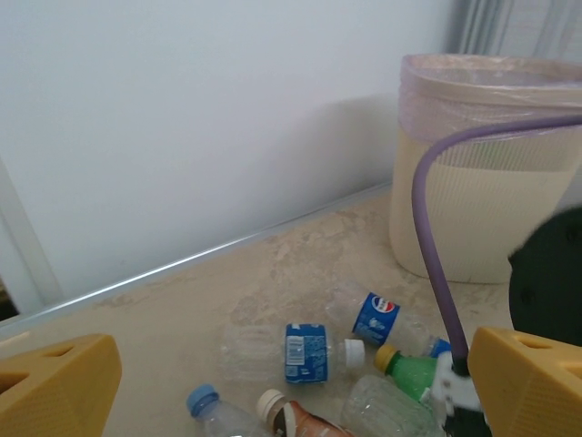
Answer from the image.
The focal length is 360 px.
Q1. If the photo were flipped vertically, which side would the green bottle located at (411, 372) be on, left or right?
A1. right

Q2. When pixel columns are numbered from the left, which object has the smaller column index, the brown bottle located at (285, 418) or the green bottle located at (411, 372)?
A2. the brown bottle

